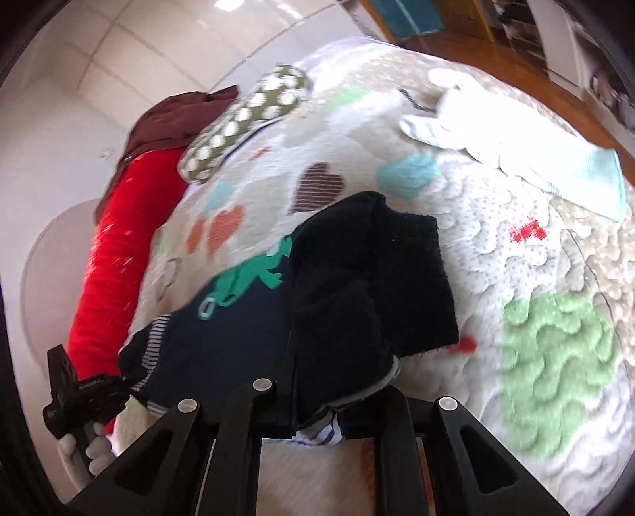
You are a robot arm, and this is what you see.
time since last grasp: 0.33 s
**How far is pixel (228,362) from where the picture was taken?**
17.9 cm

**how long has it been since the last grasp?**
0.33 s

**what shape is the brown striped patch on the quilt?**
it's shaped like a heart.

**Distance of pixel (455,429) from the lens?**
5.1 cm

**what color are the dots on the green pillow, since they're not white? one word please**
white

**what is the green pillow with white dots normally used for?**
resting your head on

